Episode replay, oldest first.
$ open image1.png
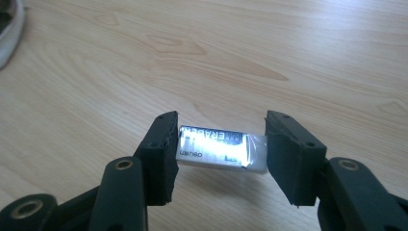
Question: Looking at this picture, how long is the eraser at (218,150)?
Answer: about 1.5in

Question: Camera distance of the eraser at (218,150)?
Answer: about 3.4in

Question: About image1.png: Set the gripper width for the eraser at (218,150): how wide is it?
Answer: about 0.6in

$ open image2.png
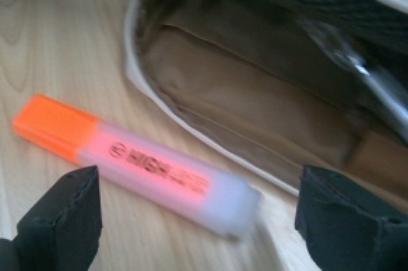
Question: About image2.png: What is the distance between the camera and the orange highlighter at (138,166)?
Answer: about 5.2in

